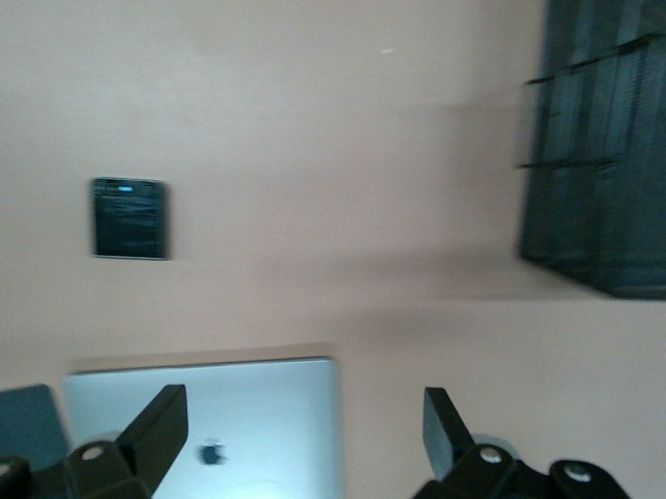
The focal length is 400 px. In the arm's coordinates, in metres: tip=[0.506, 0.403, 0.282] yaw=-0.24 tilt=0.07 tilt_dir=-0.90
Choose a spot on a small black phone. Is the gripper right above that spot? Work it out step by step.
Small black phone: at (128, 205)
Going straight down, the gripper lands at: (309, 264)
Gap right in the picture ~ -0.188 m
Gap up in the picture ~ 0.068 m
Picture right, in the arm's axes = (cos(yaw), sin(yaw)) = (cos(-0.24), sin(-0.24)) = (0.971, -0.238)
Picture up, in the arm's axes = (-sin(yaw), cos(yaw)) = (0.238, 0.971)
Move = gap right * picture right + gap up * picture up = -0.188 * (0.971, -0.238) + 0.068 * (0.238, 0.971) = (-0.166, 0.111) m
Target = tip + move = (0.506, 0.403) + (-0.166, 0.111) = (0.340, 0.514) m
Distance to move = sqrt((-0.166)**2 + 0.111**2) = 0.200 m
Lined up (within 0.02 m)? 0.200 >= 0.02, so no
